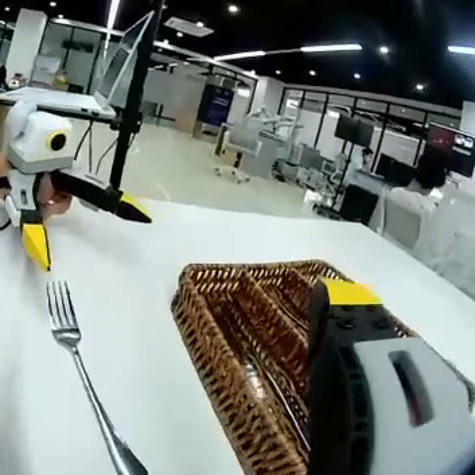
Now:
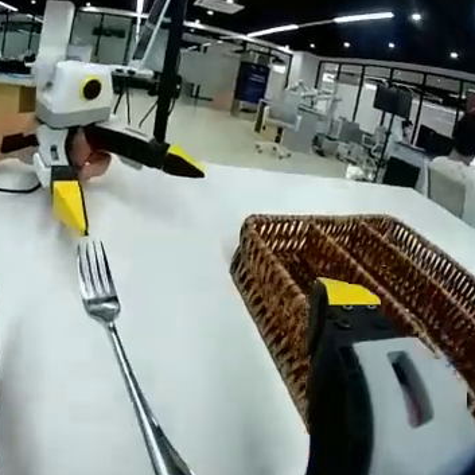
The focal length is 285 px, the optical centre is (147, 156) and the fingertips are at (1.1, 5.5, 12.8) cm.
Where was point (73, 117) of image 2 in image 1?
[41, 165]
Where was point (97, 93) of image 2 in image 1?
[62, 145]
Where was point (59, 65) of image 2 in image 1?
[31, 117]
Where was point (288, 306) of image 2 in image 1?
[212, 342]
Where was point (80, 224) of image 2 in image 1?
[44, 262]
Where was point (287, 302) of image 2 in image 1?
[210, 340]
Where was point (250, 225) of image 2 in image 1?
[187, 273]
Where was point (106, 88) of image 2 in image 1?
[71, 140]
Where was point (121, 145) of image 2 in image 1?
[81, 190]
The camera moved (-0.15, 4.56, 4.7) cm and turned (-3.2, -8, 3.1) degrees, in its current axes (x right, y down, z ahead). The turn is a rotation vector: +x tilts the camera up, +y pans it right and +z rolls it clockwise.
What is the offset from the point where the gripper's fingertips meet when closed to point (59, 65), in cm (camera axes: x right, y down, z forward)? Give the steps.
Same point in image 1: (31, 117)
Lens distortion: too large to triangulate
Depth by eye ≈ 27.6 cm
Right of the camera ≈ -9.1 cm
Down from the camera ≈ -9.5 cm
From the fingertips = (right, down, depth) − fingertips = (-9.1, -9.5, 27.6) − (1.1, 5.5, 12.8) = (-10.2, -15.0, 14.8) cm
Between the fingers? no
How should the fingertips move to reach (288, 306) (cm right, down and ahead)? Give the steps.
Same point in image 1: (212, 342)
Lens distortion: too large to triangulate
Depth by eye ≈ 14.8 cm
Right of the camera ≈ 9.1 cm
Down from the camera ≈ 9.6 cm
From the fingertips = (right, down, depth) − fingertips = (9.1, 9.6, 14.8) − (1.1, 5.5, 12.8) = (8.0, 4.1, 2.0) cm
Between the fingers? no
